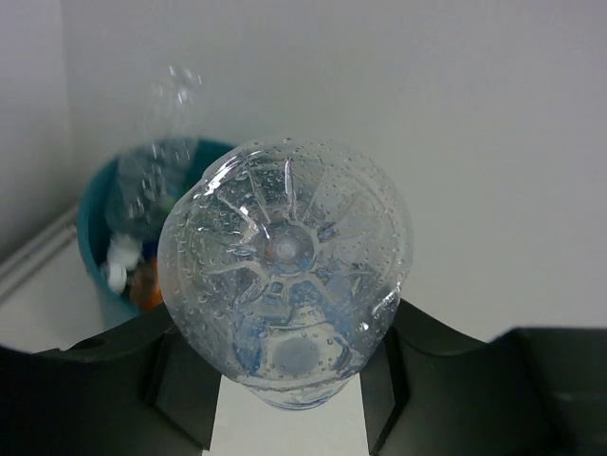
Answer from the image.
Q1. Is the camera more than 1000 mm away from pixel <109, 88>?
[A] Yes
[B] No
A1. [B] No

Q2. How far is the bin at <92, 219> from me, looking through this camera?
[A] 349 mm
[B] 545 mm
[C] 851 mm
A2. [A] 349 mm

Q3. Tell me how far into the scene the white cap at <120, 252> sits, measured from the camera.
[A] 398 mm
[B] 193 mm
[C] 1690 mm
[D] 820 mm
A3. [A] 398 mm

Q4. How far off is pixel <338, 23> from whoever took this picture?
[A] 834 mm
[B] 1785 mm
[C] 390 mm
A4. [C] 390 mm

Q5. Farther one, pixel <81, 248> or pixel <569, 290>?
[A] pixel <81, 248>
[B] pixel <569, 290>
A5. [B] pixel <569, 290>

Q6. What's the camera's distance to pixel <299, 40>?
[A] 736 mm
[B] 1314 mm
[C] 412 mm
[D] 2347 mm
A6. [C] 412 mm

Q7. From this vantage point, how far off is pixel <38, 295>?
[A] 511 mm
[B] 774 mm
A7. [A] 511 mm

